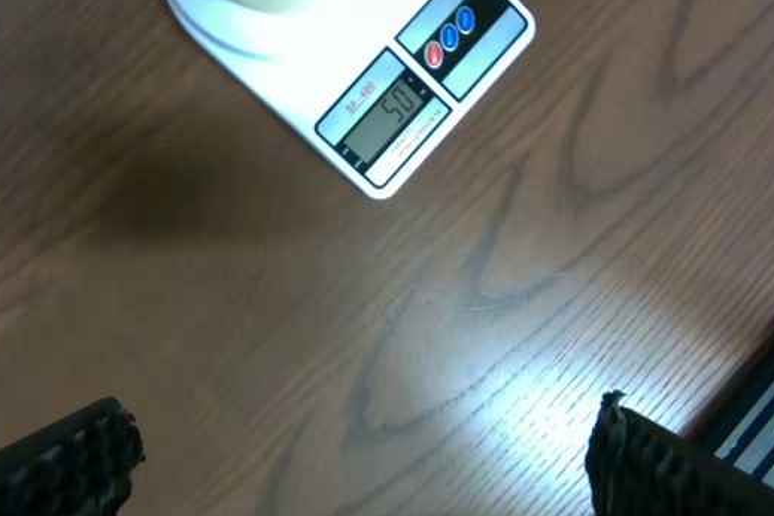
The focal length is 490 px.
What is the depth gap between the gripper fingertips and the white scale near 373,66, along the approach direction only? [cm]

around 24.0 centimetres

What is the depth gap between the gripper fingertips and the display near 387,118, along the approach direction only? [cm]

around 23.0 centimetres

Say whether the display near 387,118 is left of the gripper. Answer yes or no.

no

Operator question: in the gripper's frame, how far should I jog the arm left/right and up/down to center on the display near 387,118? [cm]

right 1.3 centimetres / up 2.2 centimetres

